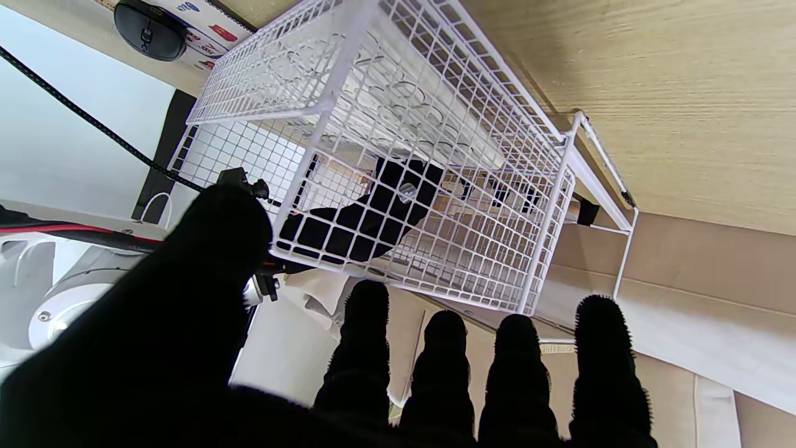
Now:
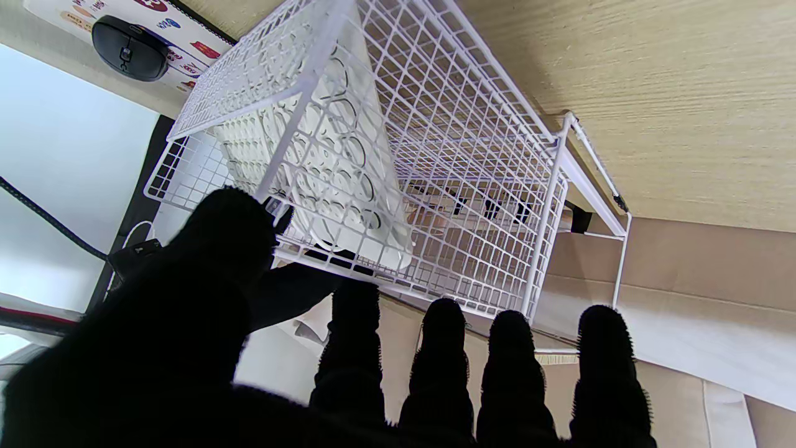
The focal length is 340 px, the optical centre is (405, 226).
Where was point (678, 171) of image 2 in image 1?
[687, 172]
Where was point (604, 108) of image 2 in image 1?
[614, 109]
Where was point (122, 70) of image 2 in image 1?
[143, 50]
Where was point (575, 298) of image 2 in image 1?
[576, 288]
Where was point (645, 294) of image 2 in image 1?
[645, 289]
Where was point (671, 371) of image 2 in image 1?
[664, 364]
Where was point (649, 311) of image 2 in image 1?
[648, 305]
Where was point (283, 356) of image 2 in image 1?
[293, 330]
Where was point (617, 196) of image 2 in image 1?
[624, 192]
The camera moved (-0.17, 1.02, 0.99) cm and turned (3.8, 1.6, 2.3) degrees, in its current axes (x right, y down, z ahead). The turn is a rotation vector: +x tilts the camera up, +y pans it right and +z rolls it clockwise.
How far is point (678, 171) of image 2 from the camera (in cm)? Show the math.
In image 1: (687, 172)
Lens distortion: small
Without the rotation = (687, 172) rotated by (-3.8, -1.6, -2.3) degrees = (667, 185)
Disparity in y = 185 - 171 = 14 px
Pixels from centre = 185 - 226 = -41 px
Depth = (focal length · move down - pixels from centre · move ahead) / disparity = (340 · 1.02 - (-41) · 0.99) / 14 = (346.8 - (-40.59)) / 14 = 387.39 / 14 = 27.7 cm
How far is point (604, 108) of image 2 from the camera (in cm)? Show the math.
In image 1: (614, 109)
Lens distortion: small
Without the rotation = (614, 109) rotated by (-3.8, -1.6, -2.3) degrees = (593, 128)
Disparity in y = 128 - 108 = 20 px
Pixels from centre = 128 - 226 = -98 px
Depth = (focal length · move down - pixels from centre · move ahead) / disparity = (340 · 1.02 - (-98) · 0.99) / 20 = (346.8 - (-97.02)) / 20 = 443.82 / 20 = 22.2 cm
